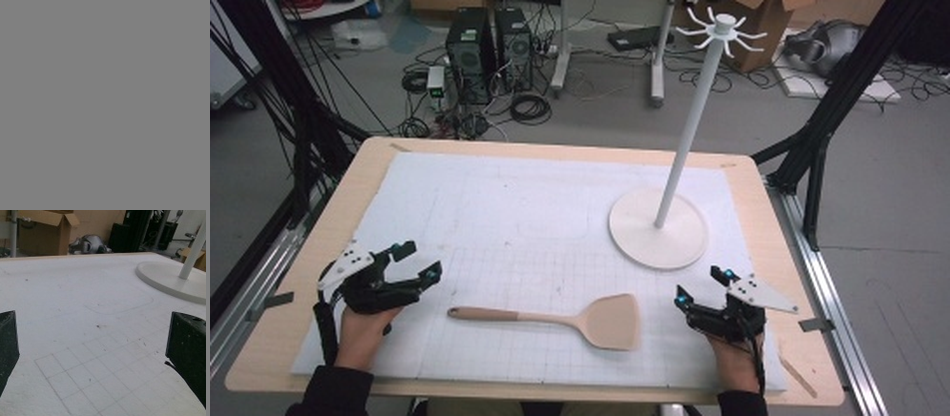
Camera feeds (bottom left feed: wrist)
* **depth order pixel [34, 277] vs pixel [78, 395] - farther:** pixel [34, 277]
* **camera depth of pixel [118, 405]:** 16.8 centimetres
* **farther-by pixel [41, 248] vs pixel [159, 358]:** 202.7 centimetres
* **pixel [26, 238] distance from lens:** 224.0 centimetres
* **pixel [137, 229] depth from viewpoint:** 178.4 centimetres
